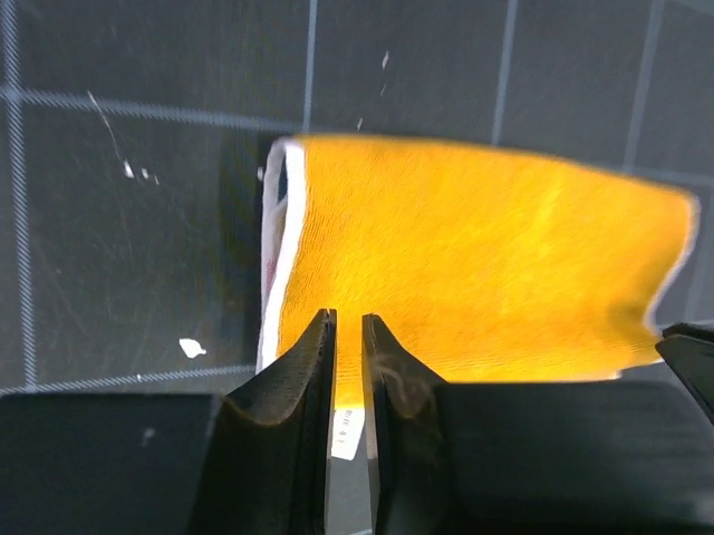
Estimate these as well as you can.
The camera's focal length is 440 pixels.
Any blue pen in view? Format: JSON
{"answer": false}

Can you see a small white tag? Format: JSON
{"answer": true}

